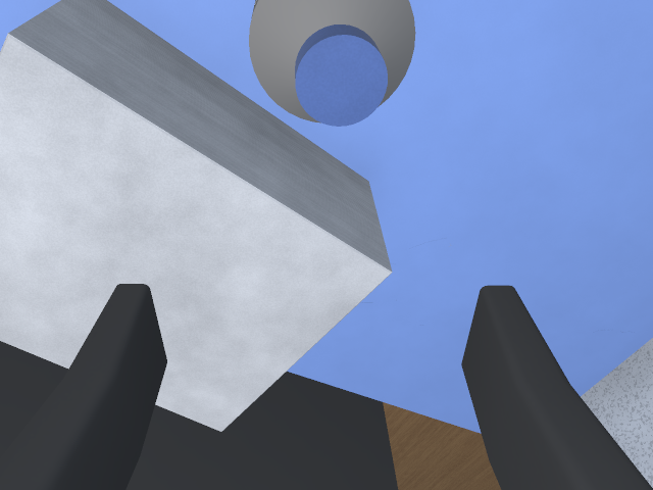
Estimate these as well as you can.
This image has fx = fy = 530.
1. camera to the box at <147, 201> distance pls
9.7 in.
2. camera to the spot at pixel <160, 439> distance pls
23.7 in.
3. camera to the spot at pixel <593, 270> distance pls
16.5 in.
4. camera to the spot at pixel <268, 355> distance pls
12.2 in.
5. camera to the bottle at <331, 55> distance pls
6.6 in.
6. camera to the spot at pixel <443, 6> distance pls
11.8 in.
